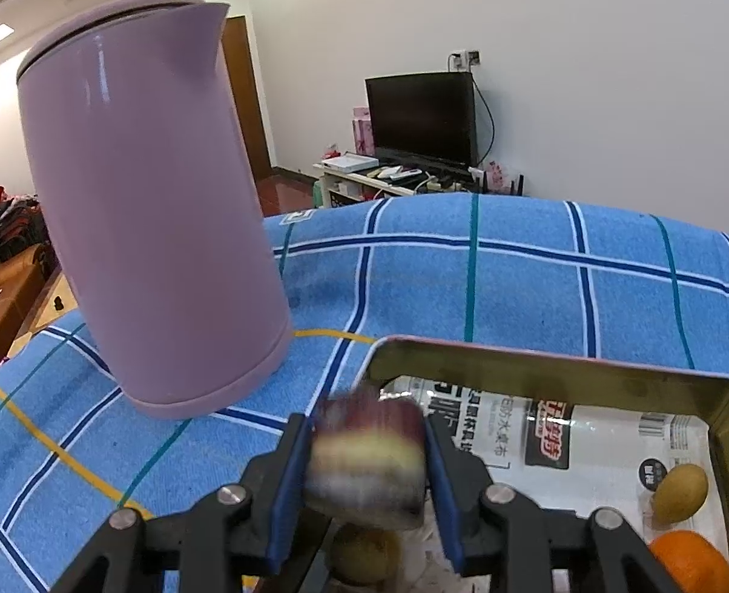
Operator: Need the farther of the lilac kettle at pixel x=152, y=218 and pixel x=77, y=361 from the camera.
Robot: Pixel x=77, y=361.
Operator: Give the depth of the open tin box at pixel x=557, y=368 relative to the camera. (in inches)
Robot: 5.8 inches.
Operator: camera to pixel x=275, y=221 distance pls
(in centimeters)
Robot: 33.3 centimeters.
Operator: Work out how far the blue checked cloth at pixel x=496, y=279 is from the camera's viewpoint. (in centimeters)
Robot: 22.7 centimeters.
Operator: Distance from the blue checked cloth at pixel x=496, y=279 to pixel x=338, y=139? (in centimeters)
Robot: 274.2 centimeters.
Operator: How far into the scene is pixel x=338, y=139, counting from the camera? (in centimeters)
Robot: 267.7 centimeters.
